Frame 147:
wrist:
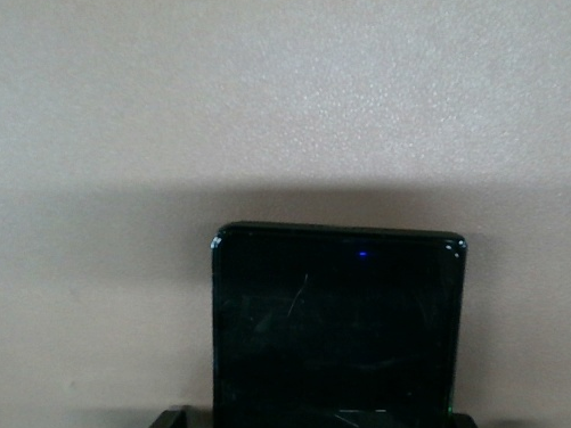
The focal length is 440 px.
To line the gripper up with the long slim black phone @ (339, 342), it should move 9 mm right and 42 mm up.
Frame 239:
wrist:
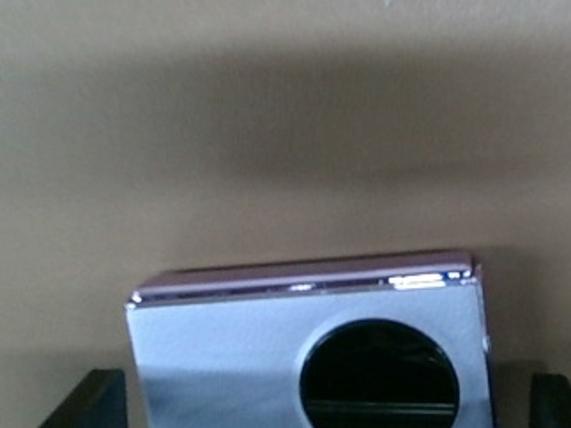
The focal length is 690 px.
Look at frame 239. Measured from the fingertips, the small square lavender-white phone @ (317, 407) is 32 mm away.
